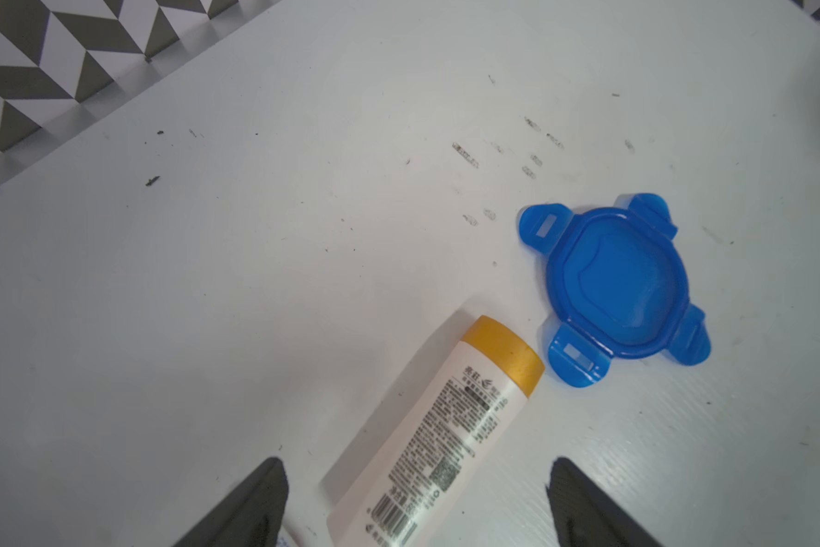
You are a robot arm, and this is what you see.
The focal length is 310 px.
how far in front of the tool tip is the white bottle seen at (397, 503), along the approach
No need to be exact. 19 millimeters
how far should the hand go to the side and up or down to be in front of the white bottle
No need to be exact. 4 millimeters left and 51 millimeters down
